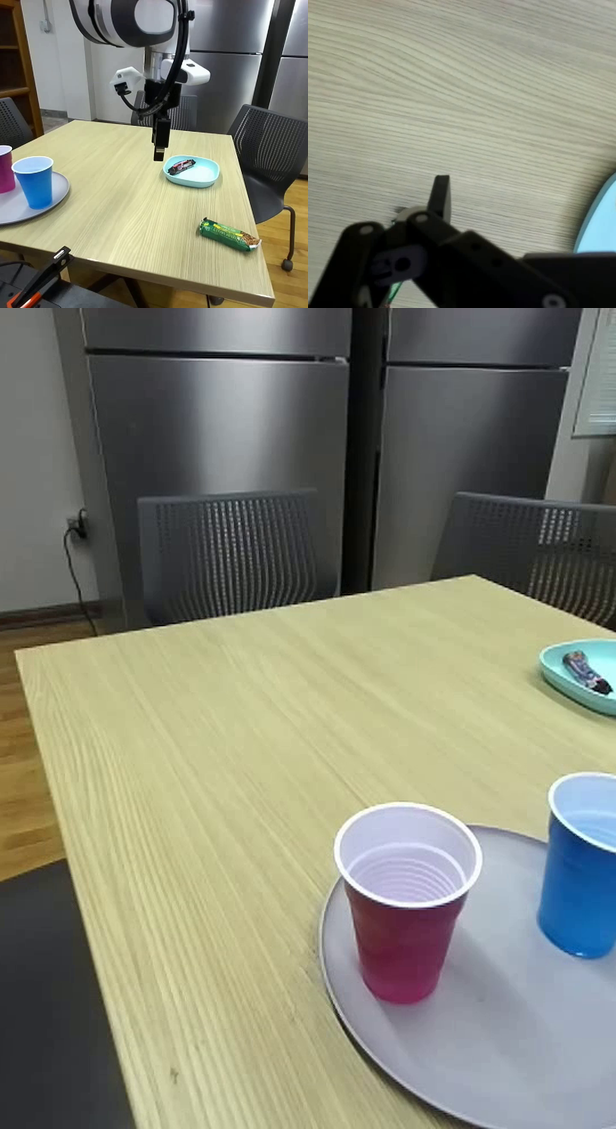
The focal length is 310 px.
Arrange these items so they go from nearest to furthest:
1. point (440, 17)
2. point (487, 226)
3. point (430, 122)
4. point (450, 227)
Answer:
point (450, 227)
point (440, 17)
point (430, 122)
point (487, 226)

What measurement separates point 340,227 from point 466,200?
0.140m

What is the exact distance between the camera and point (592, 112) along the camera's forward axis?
12.84 inches

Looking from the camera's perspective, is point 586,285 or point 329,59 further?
point 329,59

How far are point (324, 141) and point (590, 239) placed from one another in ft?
1.044

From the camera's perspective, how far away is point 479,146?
0.330 metres

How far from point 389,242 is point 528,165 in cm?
24.7

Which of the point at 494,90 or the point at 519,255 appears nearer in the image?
the point at 494,90

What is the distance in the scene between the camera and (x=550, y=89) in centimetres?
31.7

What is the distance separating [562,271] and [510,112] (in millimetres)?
244

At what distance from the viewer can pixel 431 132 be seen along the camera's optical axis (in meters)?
0.323

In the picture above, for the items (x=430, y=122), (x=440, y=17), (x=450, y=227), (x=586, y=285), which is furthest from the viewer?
(x=430, y=122)

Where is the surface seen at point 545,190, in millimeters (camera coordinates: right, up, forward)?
(94, -41, 350)

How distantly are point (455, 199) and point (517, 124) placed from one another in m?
0.105

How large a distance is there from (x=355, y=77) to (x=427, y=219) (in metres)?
0.228

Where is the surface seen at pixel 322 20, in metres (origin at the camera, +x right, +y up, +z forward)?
(-0.124, 0.120, 0.286)

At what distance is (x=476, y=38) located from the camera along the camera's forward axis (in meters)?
0.298

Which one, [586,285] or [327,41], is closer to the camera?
[586,285]

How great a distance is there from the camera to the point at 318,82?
30.2cm

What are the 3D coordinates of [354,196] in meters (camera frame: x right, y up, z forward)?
(-0.113, -0.046, 0.338)

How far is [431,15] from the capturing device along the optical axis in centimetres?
29.0

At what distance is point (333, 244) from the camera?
0.355 meters

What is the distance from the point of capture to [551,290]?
2.88 inches
